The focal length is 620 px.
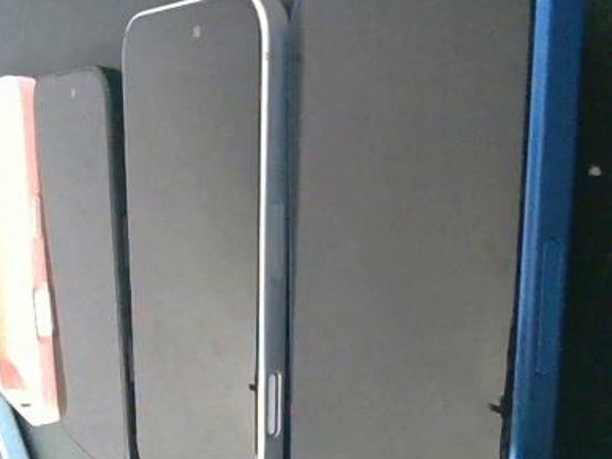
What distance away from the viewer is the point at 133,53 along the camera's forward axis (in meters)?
0.184

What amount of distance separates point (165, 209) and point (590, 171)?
12.0 cm

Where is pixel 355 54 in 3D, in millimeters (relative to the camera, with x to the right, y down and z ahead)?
(9, -32, 119)

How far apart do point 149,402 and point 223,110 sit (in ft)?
0.333

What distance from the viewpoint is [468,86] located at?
0.325 feet

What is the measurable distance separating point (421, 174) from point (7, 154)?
246 millimetres

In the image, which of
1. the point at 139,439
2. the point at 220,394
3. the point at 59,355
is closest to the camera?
the point at 220,394

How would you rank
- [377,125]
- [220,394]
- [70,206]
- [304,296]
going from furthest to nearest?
1. [70,206]
2. [220,394]
3. [304,296]
4. [377,125]

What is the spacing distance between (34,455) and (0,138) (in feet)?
0.538

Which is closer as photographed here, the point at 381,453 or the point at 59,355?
the point at 381,453

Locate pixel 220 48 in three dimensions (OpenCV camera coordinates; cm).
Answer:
(-2.0, -4.3, 15.2)

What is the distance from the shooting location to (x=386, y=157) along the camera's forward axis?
0.113 m

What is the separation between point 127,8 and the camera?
20.2 cm

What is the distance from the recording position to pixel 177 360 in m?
0.181

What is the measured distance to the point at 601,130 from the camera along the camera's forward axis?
9.2cm

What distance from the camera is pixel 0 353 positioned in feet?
1.051

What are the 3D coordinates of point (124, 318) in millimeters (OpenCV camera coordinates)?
(-61, 30, 207)

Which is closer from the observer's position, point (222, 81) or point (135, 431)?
point (222, 81)

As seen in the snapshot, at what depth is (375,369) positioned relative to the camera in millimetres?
118

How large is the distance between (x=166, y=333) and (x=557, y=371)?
0.429 ft

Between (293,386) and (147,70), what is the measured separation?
9.9cm

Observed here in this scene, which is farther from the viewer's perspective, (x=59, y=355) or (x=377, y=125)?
(x=59, y=355)

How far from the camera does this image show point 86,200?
220 millimetres
